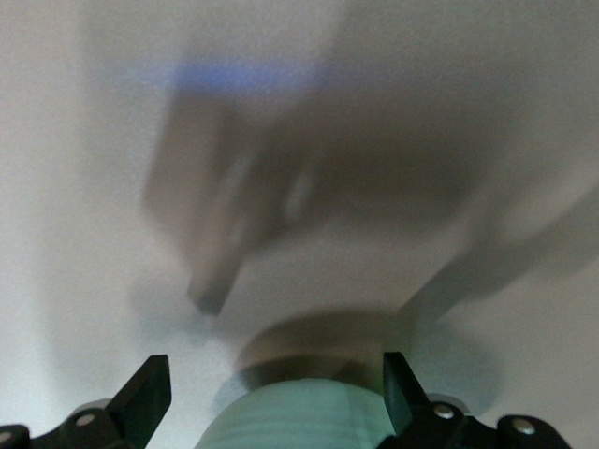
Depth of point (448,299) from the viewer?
14.4 centimetres
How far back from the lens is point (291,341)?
17.1 centimetres
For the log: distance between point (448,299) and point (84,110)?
14.4 centimetres
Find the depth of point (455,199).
11.5 centimetres
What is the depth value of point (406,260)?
13.3 centimetres
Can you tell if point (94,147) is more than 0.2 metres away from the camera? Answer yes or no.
no
